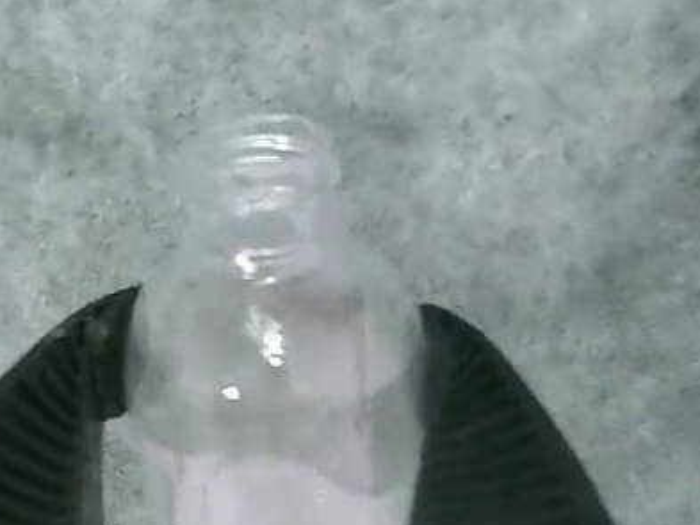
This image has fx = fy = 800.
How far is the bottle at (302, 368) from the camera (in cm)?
12.0
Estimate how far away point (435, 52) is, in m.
0.114
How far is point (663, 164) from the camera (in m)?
0.121
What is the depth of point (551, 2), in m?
0.111
